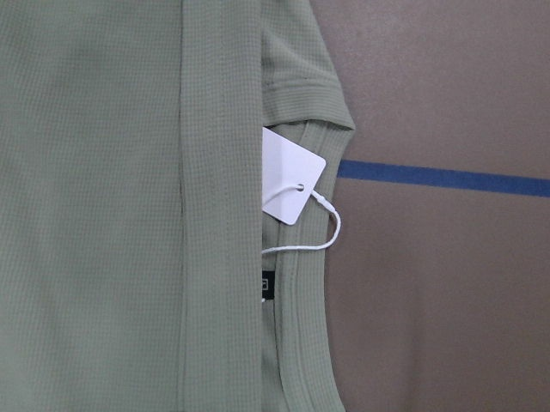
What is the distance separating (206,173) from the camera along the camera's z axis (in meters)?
0.201

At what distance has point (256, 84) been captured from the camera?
0.677 feet

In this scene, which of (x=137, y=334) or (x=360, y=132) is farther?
(x=360, y=132)

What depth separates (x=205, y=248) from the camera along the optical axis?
0.199 m

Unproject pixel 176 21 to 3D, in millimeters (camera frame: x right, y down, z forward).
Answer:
(-55, -101, 219)

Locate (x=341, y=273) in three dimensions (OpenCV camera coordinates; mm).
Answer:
(35, 36, 211)

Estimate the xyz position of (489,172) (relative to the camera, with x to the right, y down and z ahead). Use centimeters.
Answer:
(11.7, -1.8, 21.9)

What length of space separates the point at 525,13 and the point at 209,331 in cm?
25.0

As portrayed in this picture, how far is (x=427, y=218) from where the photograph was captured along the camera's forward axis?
215 mm

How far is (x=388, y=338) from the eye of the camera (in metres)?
0.207

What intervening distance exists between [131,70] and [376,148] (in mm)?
140

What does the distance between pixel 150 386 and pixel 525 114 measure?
0.809ft

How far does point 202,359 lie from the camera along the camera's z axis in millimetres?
193

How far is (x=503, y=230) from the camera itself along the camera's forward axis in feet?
0.707

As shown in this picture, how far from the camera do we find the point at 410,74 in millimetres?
222

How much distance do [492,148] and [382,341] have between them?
0.121m

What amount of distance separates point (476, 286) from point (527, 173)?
2.72 inches

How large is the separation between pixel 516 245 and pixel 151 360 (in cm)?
20.0

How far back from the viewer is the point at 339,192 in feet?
0.705
